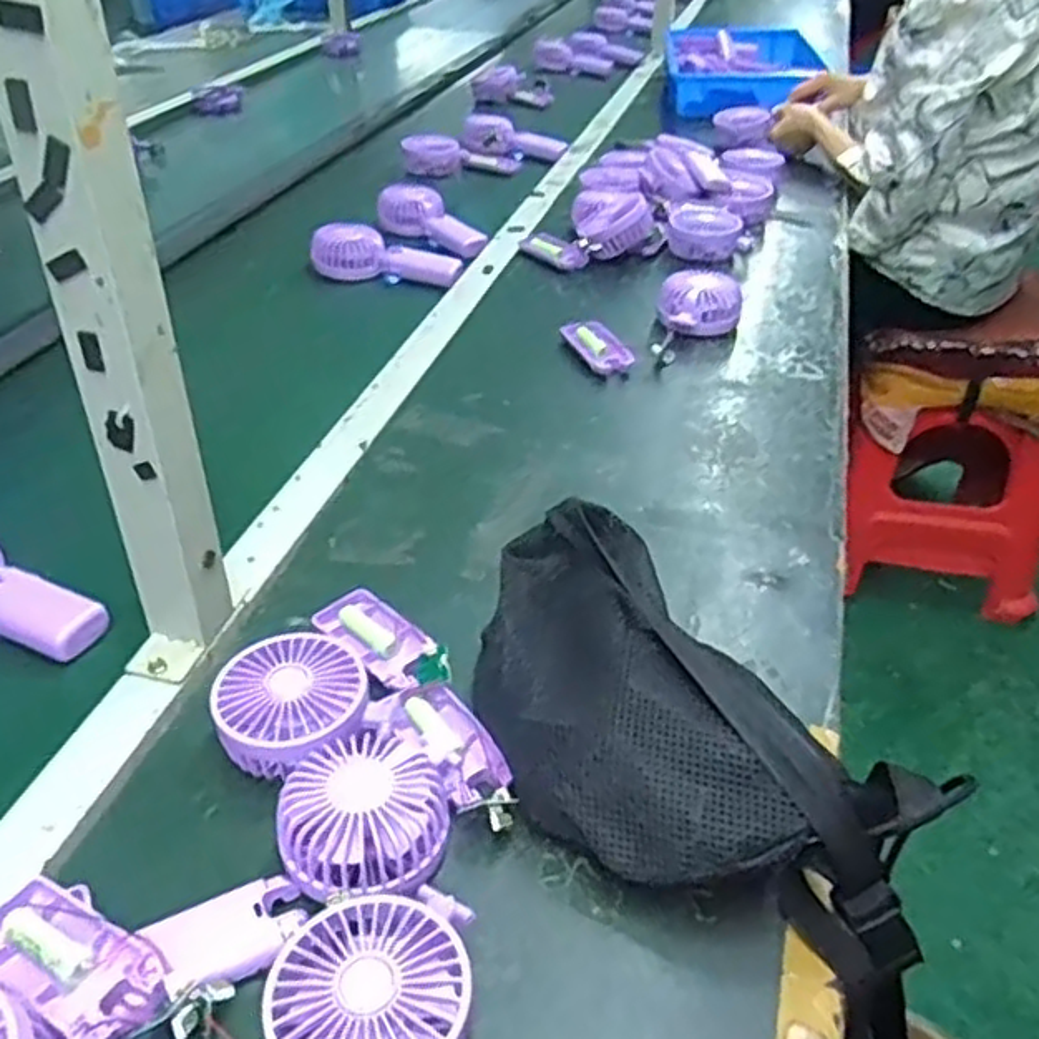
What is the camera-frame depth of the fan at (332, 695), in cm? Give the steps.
Edge pixels: (221, 746), (407, 619)
Actual size across the view: about 13.7 cm
Size in pixels = sqrt((407 - 221)^2 + (746 - 619)^2) = 225 px
Focal length: about 960 px
Distance from the camera = focal length * actual size / size in pixels = 960 * 13.7 / 225 = 58.5 cm
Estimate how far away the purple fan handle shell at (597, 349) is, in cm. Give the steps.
Edge pixels: (570, 322), (623, 375)
Actual size across the view: about 7.5 cm
Size in pixels = sqrt((623 - 570)^2 + (375 - 322)^2) = 75 px
Distance from the camera = focal length * actual size / size in pixels = 960 * 7.5 / 75 = 96.0 cm
